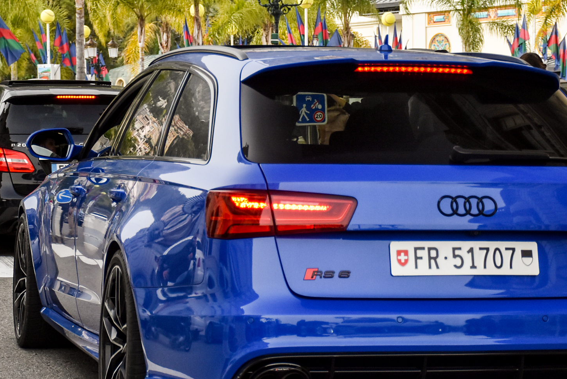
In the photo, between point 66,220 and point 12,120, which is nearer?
point 66,220

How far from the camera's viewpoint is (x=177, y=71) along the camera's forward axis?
212 inches

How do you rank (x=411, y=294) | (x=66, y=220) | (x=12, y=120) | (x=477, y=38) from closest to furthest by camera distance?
1. (x=411, y=294)
2. (x=66, y=220)
3. (x=12, y=120)
4. (x=477, y=38)

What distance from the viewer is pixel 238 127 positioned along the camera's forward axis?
4432 mm

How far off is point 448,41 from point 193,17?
87.9ft

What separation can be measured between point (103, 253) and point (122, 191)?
0.91 ft

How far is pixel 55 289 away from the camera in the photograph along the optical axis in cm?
638

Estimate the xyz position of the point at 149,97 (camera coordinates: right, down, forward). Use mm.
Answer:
(-595, -405, 5666)

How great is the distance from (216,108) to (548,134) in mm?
1223

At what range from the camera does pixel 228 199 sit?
4213 millimetres

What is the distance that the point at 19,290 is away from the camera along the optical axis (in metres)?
7.44

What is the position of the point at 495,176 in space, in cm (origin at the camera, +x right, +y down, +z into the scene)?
(73, -4, 433)

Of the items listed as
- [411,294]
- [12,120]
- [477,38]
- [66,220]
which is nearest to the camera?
[411,294]

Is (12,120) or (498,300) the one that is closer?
(498,300)

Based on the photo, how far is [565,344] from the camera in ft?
13.9

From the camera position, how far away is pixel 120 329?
493cm

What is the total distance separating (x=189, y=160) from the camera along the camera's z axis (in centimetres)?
464

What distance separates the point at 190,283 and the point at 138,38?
182 ft

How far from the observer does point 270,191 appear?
418 centimetres

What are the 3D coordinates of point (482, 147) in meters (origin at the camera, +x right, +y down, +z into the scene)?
(0.71, -0.15, 4.49)

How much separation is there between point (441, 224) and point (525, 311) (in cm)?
41

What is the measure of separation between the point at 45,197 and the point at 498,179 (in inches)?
124
